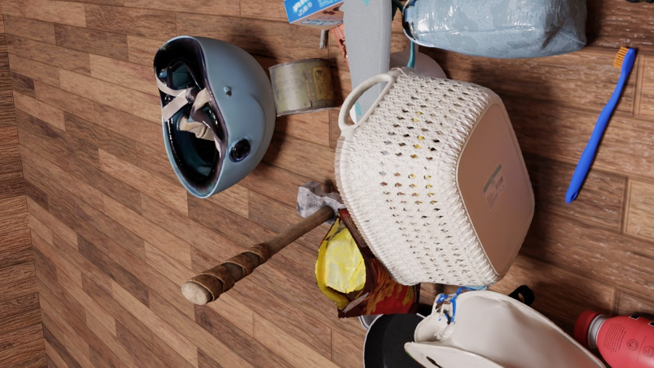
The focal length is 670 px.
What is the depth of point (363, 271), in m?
0.776
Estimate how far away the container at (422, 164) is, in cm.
72.6
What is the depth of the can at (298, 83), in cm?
99.0
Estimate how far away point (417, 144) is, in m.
0.810
